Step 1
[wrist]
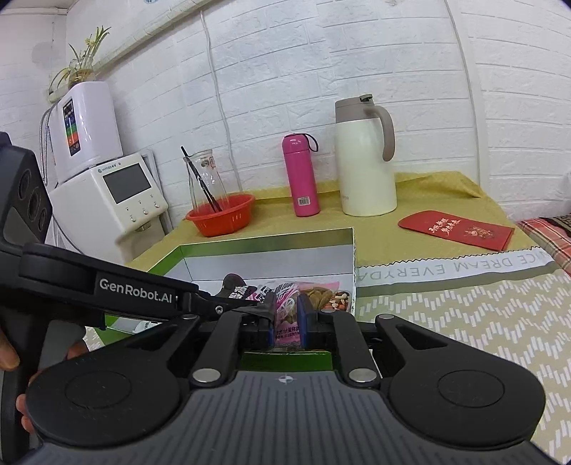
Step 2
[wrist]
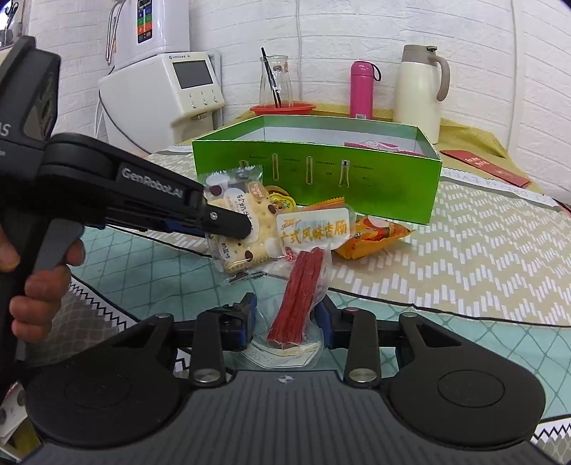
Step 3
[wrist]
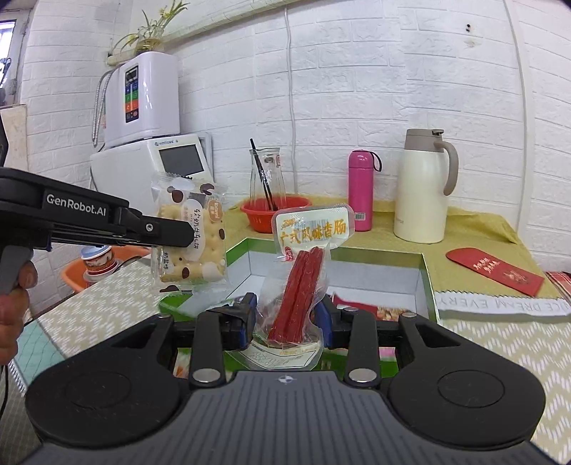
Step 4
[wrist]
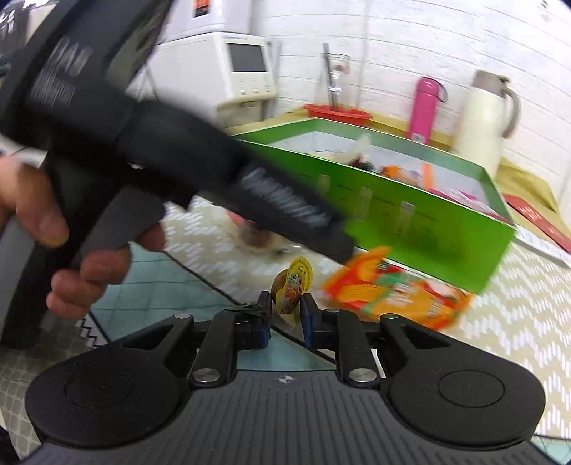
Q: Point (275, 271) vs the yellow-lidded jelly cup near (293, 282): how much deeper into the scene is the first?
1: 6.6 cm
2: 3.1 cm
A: 1
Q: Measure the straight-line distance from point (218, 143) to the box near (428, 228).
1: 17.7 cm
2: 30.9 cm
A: 1
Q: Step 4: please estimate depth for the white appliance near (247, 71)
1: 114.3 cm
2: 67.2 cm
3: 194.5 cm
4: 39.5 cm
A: 2
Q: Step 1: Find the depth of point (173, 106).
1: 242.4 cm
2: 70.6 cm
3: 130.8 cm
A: 2
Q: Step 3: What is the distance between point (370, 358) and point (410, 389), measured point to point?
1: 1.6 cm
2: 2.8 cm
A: 1
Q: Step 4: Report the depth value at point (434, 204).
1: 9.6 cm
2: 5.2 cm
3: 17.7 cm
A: 3
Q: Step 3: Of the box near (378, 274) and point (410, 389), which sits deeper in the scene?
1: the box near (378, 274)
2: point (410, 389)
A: 1
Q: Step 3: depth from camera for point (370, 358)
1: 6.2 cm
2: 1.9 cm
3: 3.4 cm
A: 1
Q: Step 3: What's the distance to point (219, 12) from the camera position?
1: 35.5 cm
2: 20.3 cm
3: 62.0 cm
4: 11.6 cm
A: 3
